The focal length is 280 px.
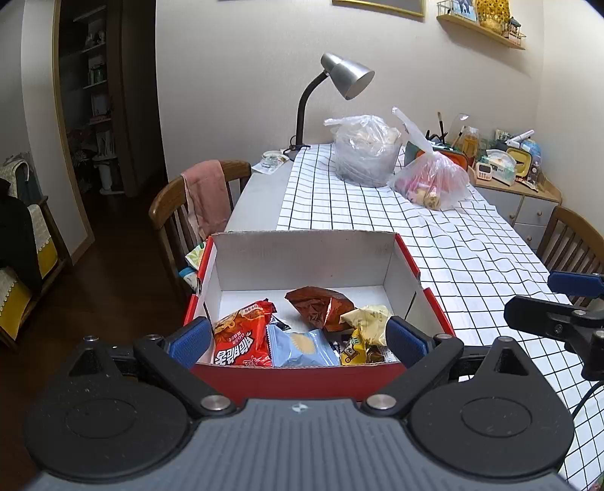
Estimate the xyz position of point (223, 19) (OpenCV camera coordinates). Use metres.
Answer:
(-0.303, -0.935, 0.819)

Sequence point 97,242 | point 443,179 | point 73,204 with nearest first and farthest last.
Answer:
point 443,179, point 73,204, point 97,242

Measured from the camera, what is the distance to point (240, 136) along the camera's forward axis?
1119mm

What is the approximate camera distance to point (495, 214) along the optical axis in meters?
0.733

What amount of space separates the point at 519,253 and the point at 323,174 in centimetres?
64.1

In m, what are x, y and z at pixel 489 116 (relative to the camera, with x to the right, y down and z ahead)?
(0.907, -0.641, 1.001)

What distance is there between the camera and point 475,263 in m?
0.530

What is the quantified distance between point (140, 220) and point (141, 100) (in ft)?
4.172

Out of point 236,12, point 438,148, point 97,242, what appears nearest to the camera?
point 438,148

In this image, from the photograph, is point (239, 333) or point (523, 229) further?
point (523, 229)

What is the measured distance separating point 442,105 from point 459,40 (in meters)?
0.347

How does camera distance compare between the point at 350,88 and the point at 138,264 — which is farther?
the point at 138,264

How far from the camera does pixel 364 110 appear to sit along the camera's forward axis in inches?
41.43

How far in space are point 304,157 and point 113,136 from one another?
2.250 m

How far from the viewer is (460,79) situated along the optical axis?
0.928 meters

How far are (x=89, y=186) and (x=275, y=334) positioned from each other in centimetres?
339.3

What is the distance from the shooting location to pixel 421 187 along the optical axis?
2.369 feet

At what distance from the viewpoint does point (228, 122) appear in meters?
1.083

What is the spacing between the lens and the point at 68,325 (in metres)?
1.136

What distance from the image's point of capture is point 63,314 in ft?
3.915

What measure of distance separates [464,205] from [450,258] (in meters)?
0.329

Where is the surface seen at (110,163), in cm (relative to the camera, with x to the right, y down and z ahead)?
(-202.2, -94.4, 242.8)

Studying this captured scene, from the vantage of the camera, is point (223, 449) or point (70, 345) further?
point (70, 345)
